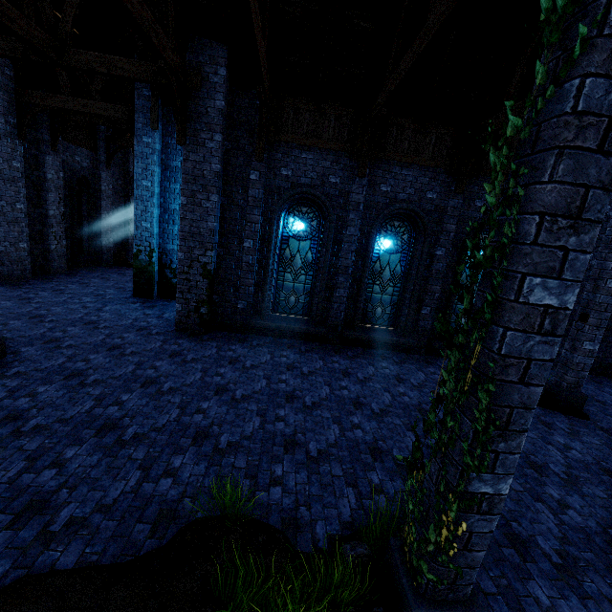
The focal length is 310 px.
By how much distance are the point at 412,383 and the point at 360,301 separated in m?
2.91

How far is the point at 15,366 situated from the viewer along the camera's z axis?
6324 millimetres

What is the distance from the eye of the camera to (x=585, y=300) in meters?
7.72

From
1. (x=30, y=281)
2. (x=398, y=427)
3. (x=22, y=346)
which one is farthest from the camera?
(x=30, y=281)

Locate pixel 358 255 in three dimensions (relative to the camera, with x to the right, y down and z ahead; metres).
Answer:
(1.64, -1.58, 9.64)

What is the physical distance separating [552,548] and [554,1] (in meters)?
5.87

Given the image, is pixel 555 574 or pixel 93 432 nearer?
pixel 555 574

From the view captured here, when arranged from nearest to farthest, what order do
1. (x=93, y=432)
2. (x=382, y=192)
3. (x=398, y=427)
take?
(x=93, y=432), (x=398, y=427), (x=382, y=192)

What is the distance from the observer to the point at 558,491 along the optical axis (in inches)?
199

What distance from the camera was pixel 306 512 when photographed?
4.02 meters

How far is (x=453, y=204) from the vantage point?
9.33 metres

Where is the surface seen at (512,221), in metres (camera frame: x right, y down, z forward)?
(1.40, -0.58, 2.08)

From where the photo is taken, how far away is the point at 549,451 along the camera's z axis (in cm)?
611

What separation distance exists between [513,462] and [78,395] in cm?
674

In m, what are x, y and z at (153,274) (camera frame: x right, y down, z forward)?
(-6.06, -1.23, 12.16)

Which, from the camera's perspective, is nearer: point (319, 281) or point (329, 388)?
point (329, 388)

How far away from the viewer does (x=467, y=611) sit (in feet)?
8.92

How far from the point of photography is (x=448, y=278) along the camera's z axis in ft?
32.7

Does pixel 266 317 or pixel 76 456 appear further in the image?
pixel 266 317

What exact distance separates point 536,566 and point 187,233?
9546 millimetres

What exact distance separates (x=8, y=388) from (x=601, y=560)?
9.56m

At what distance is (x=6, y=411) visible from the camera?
5020 millimetres

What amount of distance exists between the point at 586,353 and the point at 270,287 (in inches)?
340
